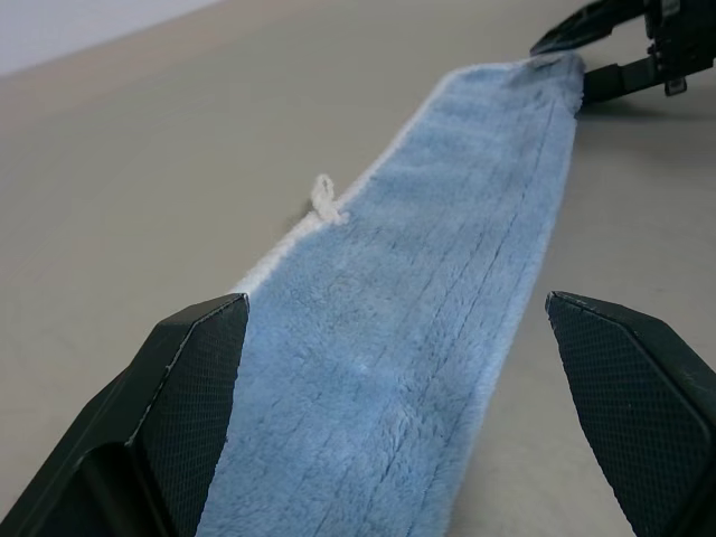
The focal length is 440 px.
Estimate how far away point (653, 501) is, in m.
0.067
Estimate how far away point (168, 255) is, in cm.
20.4
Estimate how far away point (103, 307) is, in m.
0.183
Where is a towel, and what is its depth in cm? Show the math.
Position in the image: (388, 302)
Opposite edges: (270, 253), (511, 339)
Apparent size = sqrt((511 - 270)^2 + (339 - 253)^2) = 256 px
Real size: about 10.3 cm
Distance = focal length * real size / apparent size = 440 * 10.3 / 256 = 17.7 cm
